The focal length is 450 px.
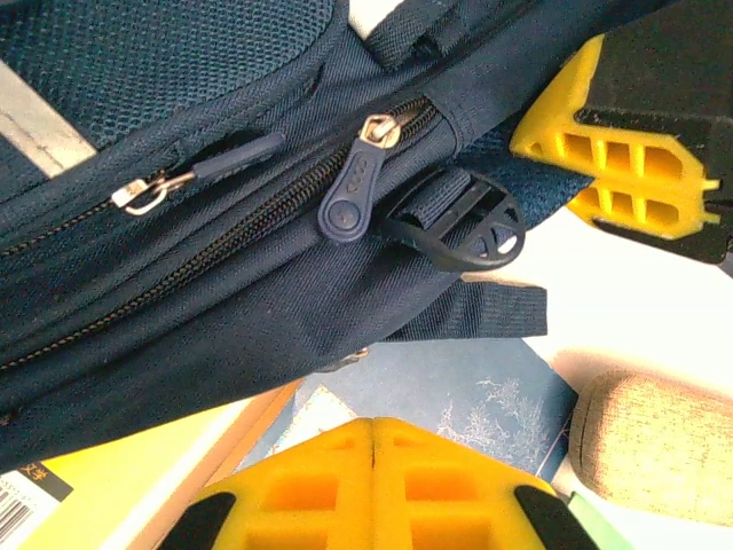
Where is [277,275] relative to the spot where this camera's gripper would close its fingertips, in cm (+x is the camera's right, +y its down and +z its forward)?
(-2.4, -3.5, 1.9)

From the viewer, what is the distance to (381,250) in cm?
12.2

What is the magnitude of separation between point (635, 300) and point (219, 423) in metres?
0.225

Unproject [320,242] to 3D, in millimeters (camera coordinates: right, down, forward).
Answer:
(-12, -8, 116)

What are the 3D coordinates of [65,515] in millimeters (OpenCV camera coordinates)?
(-96, 77, 142)

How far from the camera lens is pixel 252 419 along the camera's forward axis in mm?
165

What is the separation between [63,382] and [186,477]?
69 mm

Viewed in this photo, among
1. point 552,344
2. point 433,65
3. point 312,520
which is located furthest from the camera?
point 552,344

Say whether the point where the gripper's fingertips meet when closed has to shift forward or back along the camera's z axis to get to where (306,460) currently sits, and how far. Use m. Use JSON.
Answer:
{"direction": "back", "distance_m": 0.021}

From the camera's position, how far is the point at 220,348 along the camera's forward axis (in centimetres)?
11.0

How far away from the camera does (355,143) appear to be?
11.5cm

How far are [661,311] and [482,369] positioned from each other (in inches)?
5.12

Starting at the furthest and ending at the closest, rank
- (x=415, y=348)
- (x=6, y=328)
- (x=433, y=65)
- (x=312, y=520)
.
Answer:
(x=415, y=348) > (x=433, y=65) > (x=6, y=328) > (x=312, y=520)

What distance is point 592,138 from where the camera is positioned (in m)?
0.123

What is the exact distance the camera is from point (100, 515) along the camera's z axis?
146mm

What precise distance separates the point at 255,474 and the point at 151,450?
10.6cm

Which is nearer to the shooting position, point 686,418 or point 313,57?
point 313,57

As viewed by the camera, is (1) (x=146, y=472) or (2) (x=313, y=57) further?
(1) (x=146, y=472)

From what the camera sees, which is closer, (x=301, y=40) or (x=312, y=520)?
(x=312, y=520)

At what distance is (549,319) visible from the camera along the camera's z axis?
0.228 meters

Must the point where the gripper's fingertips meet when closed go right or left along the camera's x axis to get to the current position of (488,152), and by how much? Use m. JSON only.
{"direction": "right", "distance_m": 0.038}

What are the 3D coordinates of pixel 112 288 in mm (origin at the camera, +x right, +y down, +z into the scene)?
(-59, 3, 104)

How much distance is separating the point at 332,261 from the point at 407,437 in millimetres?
51

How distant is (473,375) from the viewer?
20.2 cm

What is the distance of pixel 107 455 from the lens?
0.484 feet

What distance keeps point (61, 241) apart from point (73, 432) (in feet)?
0.150

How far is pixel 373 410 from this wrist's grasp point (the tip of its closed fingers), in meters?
0.092
